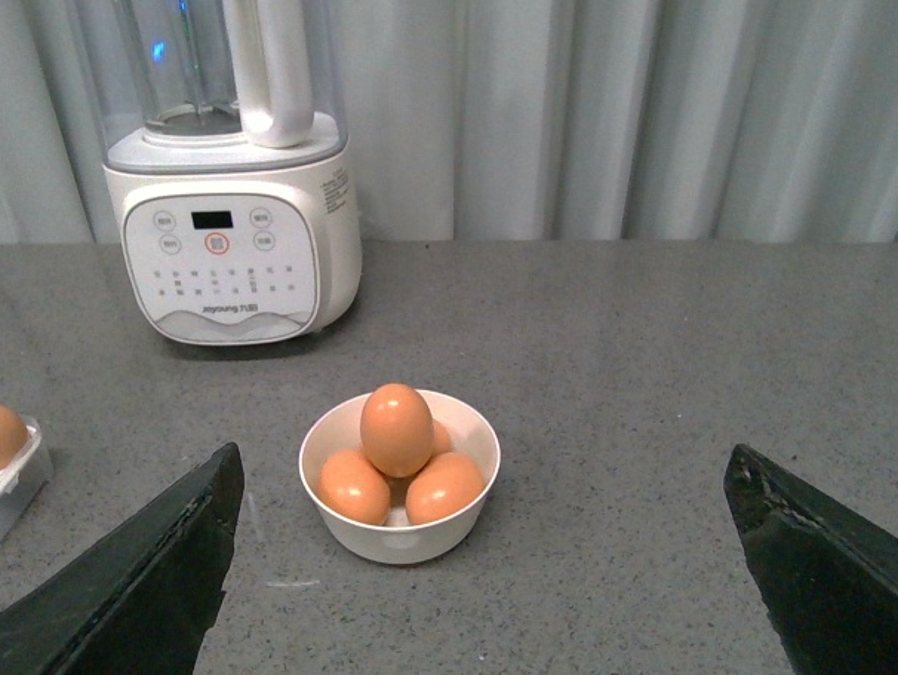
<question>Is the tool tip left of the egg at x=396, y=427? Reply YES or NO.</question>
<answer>NO</answer>
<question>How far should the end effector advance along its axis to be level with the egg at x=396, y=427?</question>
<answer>Approximately 183 mm</answer>
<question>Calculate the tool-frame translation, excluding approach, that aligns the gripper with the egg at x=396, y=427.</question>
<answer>25 mm left, 145 mm down</answer>
